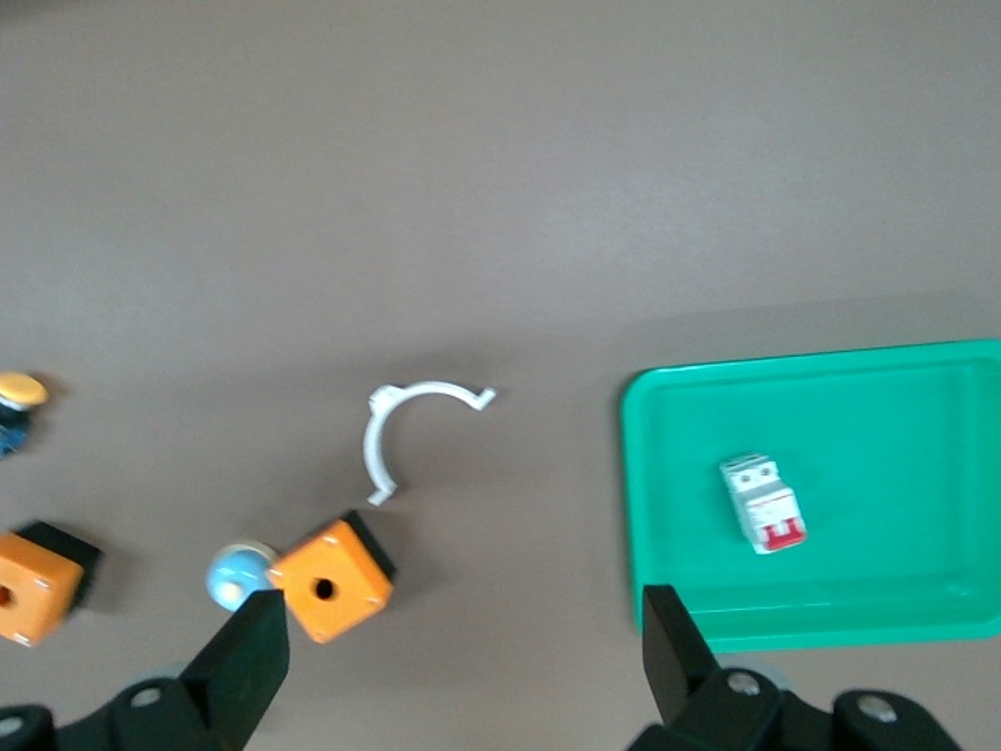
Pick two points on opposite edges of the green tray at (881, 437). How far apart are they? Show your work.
Physical span ≈ 26.5 cm
Edges: (809, 356), (827, 645)
Apparent span = √((827 - 809)² + (645 - 356)²) = 290 px
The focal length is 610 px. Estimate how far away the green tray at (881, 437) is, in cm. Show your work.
Depth = focal length × physical span / apparent span = 610 × 26.5 / 290 = 55.7 cm
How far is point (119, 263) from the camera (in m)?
0.556
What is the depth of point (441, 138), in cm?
51.9
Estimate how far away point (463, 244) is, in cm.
53.2
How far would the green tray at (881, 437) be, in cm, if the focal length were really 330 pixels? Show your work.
Depth = focal length × physical span / apparent span = 330 × 26.5 / 290 = 30.2 cm
